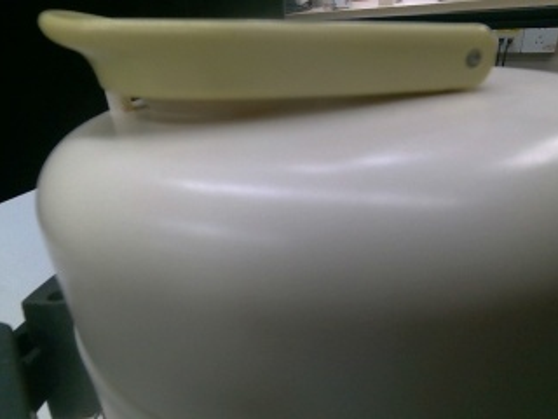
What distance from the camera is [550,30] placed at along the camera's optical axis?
3.450ft

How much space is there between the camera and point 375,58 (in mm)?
63

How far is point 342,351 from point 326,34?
1.86 inches

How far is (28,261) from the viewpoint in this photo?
30.8 cm

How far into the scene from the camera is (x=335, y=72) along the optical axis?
0.063 meters

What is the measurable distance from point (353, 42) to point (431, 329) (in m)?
0.045

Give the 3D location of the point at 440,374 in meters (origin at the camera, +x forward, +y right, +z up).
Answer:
(0.048, 0.021, -0.021)

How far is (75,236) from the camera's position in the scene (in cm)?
5.6

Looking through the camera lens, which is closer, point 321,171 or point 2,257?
point 321,171

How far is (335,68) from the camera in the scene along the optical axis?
0.206 feet

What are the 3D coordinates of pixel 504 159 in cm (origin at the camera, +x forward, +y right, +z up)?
(5.1, 3.1, 0.7)

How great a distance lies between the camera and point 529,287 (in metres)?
0.045

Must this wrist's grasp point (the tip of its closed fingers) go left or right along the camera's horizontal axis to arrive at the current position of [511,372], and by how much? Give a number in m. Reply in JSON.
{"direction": "right", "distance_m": 0.017}

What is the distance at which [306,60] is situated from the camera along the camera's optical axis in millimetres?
61

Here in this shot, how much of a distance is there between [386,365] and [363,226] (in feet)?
0.059

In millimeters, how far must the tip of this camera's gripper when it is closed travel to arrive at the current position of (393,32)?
62

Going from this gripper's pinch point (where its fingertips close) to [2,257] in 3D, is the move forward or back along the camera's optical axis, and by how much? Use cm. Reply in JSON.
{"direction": "forward", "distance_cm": 20.7}

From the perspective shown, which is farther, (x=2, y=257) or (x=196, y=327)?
(x=2, y=257)

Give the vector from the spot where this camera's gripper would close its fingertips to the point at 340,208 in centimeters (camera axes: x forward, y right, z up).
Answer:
(-6.4, -0.6, 0.7)

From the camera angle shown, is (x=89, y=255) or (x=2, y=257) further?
(x=2, y=257)

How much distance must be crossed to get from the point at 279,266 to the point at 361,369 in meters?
0.017

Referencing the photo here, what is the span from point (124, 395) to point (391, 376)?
0.044m

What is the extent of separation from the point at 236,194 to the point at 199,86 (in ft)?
0.072

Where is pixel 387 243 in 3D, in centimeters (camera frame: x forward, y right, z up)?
(4.6, 1.3, -0.4)

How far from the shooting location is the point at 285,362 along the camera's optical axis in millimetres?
49
